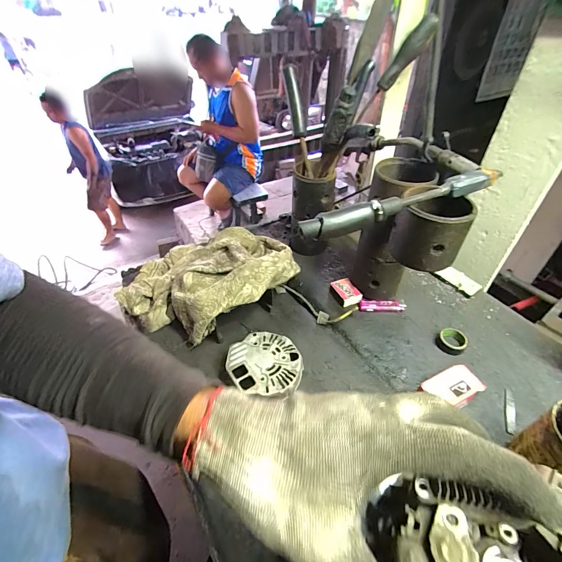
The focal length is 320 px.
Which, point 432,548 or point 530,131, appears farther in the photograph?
point 530,131

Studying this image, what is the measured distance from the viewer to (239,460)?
0.172m

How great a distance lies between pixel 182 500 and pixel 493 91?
2.511 meters

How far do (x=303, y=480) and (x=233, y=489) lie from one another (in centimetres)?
3.7

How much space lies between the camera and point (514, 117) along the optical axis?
571 millimetres

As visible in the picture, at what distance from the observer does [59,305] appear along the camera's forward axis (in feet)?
0.815

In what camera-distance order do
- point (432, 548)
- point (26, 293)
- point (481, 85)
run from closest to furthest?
point (432, 548), point (26, 293), point (481, 85)

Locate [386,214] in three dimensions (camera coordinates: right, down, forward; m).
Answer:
(0.123, -0.077, 0.373)

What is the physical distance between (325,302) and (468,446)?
0.447 metres

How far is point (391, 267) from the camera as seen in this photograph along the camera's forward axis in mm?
531

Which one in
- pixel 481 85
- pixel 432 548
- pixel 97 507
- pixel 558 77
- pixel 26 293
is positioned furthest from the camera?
pixel 481 85

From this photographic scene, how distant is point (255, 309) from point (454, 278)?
0.384 metres

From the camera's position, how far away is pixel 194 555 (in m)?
1.003

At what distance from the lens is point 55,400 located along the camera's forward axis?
0.751 feet

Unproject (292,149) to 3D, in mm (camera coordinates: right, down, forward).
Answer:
(97, -1111, 2716)

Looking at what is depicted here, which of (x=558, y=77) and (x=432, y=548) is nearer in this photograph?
(x=432, y=548)

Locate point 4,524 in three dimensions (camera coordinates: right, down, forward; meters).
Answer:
(-0.210, 0.185, 0.244)

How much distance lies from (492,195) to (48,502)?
2.714 feet

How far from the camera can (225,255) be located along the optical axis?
55.6 centimetres

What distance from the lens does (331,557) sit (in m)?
0.153

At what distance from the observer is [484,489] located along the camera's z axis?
15.4 centimetres

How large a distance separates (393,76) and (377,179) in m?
0.191

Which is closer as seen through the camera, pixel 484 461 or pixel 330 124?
pixel 484 461
